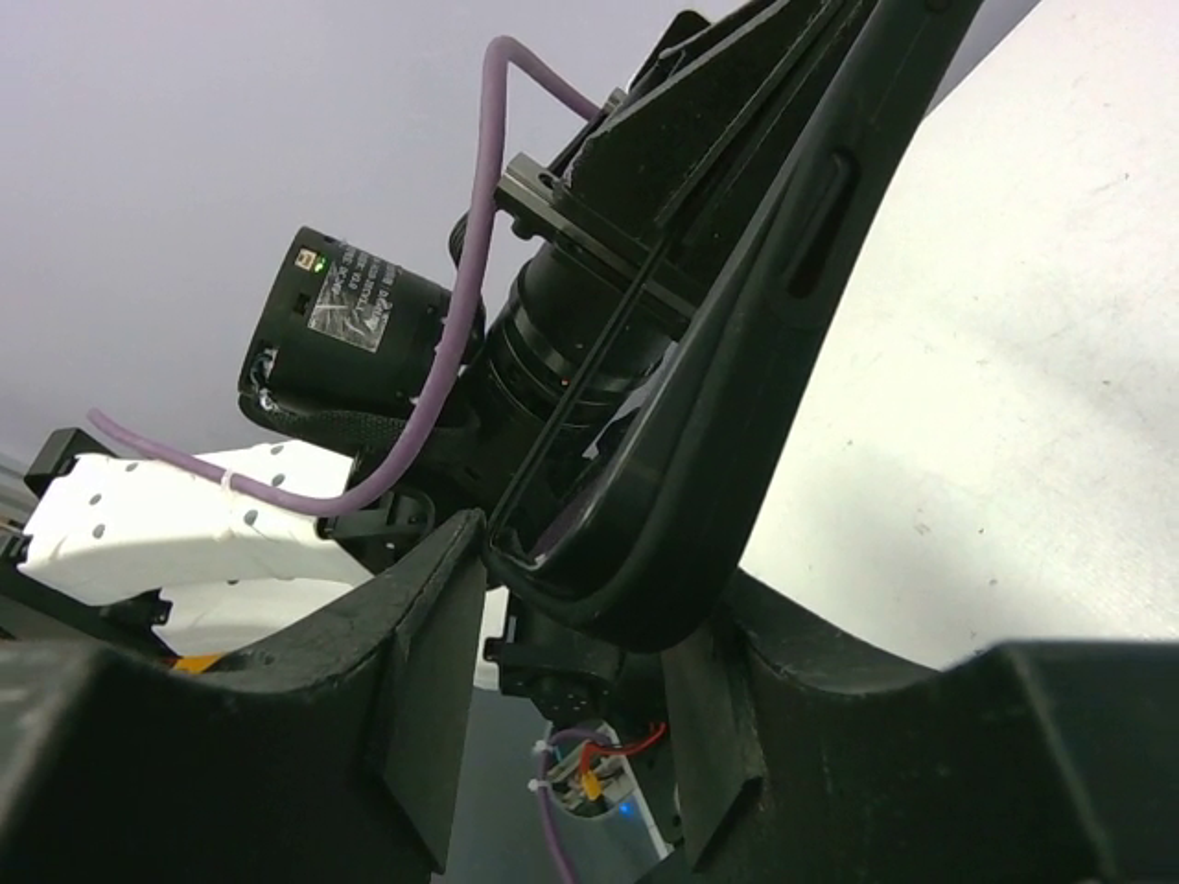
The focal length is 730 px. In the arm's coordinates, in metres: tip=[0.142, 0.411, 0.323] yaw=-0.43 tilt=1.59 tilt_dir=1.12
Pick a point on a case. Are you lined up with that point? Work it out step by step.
Case: at (747, 387)
Spot straight below the gripper: (1031, 831)
Error right in the image ≈ 0.058 m, after correcting for the viewing angle (in raw pixels, the point is left of the landing spot)
Error up in the image ≈ -0.023 m, after correcting for the viewing angle (in raw pixels, the point is above the landing spot)
Image right, in the arm's axes = (cos(yaw), sin(yaw)) = (cos(-0.43), sin(-0.43)) = (0.909, -0.417)
Image up, in the arm's axes = (-sin(yaw), cos(yaw)) = (0.417, 0.909)
Move = error right × image right + error up × image up = 0.058 × (0.909, -0.417) + (-0.023) × (0.417, 0.909) = (0.043, -0.045) m
New position = tip + move = (0.142, 0.411) + (0.043, -0.045) = (0.185, 0.366) m
Distance to move = √(0.043² + (-0.045)²) = 0.062 m
Lined up (within 0.02 m)? 0.062 ≥ 0.02, so no
